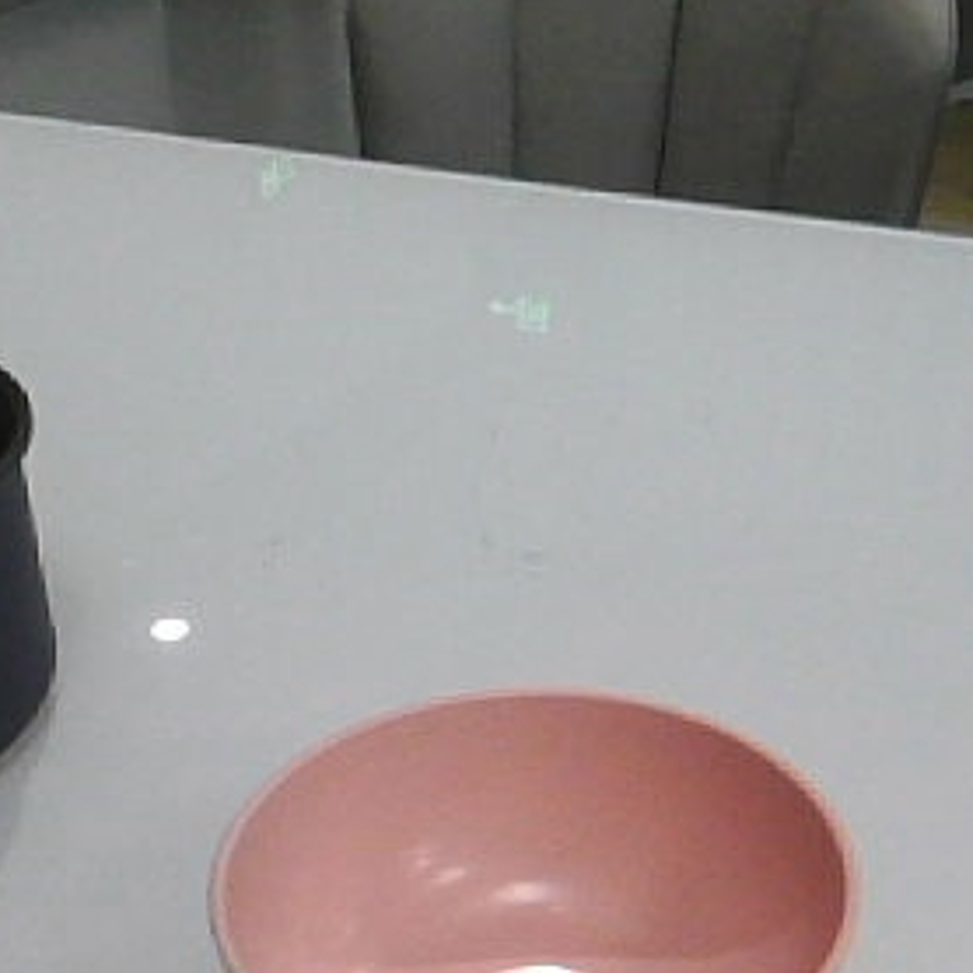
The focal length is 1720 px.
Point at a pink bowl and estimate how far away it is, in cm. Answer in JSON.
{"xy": [575, 869], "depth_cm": 42.2}
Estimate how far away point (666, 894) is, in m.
0.418
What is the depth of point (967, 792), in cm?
48.4
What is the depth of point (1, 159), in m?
0.993
